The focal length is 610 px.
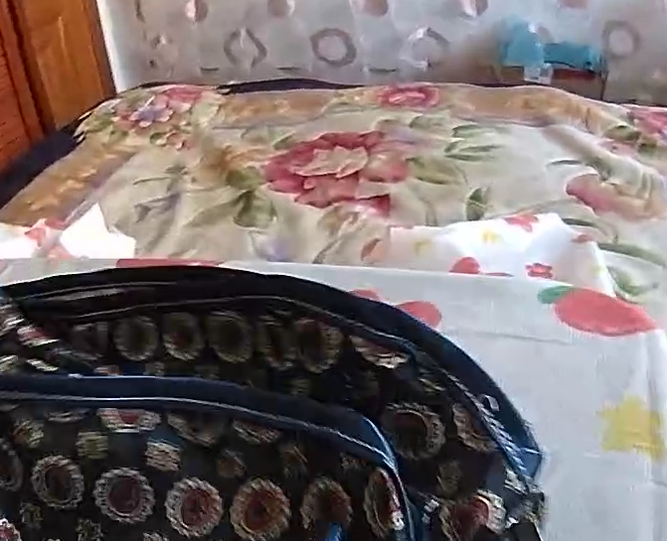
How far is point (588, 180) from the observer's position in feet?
3.23

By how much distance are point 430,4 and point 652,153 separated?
970 millimetres

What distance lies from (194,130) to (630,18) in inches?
49.13

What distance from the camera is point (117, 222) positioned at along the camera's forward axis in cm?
102.3

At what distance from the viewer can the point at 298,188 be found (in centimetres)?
105.6

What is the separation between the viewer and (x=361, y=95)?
1353mm

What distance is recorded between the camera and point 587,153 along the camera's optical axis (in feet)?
3.45

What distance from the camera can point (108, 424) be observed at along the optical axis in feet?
0.57

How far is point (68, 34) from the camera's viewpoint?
6.144ft

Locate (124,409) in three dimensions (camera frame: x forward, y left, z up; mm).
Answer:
(173, 63, -39)

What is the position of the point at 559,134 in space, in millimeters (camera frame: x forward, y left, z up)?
(1117, -420, 275)

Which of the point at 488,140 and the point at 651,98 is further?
the point at 651,98

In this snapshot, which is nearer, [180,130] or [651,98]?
[180,130]

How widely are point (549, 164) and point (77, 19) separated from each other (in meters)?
1.69

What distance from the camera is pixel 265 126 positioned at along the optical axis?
50.38 inches

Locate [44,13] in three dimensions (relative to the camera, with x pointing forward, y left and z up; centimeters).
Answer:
(175.0, 95.9, 87.6)

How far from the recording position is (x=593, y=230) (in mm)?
867

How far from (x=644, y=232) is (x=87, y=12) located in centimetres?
194.7

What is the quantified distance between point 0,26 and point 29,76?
0.14 meters

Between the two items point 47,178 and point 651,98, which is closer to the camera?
point 47,178

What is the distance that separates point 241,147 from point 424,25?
35.48 inches
